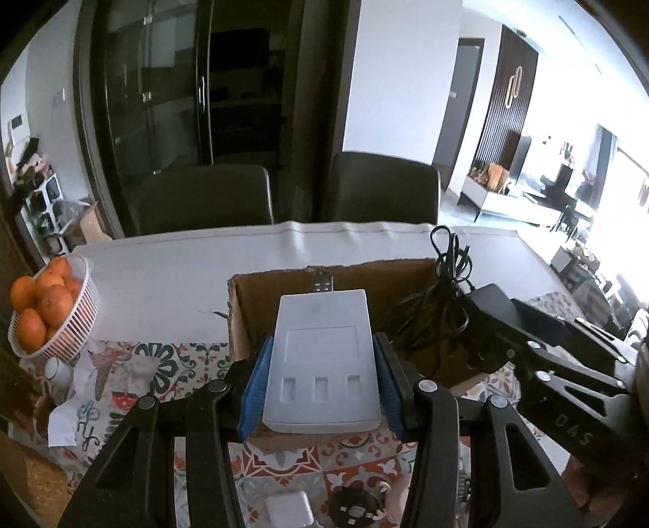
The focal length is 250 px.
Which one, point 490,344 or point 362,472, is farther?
point 362,472

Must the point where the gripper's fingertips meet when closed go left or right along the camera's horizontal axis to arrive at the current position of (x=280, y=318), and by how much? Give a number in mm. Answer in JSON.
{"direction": "left", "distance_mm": 20}

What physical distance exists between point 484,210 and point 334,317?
2725 millimetres

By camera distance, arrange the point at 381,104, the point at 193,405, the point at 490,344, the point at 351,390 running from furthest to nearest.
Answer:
the point at 381,104 > the point at 490,344 > the point at 351,390 > the point at 193,405

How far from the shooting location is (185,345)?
12.74 inches

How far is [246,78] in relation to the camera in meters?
1.031

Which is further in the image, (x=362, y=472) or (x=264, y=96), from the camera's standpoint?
(x=264, y=96)

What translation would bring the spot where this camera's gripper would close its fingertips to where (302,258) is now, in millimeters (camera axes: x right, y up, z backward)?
(-38, 70, -356)

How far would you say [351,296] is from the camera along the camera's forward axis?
12.9 centimetres

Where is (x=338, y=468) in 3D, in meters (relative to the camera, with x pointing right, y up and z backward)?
(0.019, -0.226, -0.229)

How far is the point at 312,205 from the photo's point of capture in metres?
1.701

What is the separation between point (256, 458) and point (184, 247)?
1.418 ft

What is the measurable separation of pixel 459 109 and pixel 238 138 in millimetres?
2839

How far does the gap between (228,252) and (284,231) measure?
0.133m

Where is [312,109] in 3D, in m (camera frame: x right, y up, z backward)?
(-0.055, 0.973, -1.220)

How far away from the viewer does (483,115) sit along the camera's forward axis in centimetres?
179.6

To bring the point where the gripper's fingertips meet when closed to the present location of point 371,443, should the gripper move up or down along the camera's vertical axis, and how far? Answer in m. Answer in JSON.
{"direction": "down", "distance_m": 0.171}

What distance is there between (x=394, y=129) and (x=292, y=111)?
1.961 ft

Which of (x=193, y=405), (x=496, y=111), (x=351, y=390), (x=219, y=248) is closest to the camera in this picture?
(x=193, y=405)

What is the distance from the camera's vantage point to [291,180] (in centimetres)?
155.1

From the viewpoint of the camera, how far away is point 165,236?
1.637 feet

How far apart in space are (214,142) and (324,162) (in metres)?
0.696

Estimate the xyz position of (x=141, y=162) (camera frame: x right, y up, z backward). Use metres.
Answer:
(-1.101, 0.693, -1.112)

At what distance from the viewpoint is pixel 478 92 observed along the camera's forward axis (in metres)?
1.728

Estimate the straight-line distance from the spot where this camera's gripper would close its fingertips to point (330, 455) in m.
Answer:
0.210

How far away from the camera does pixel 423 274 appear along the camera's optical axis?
27.3cm

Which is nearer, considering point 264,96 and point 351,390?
point 351,390
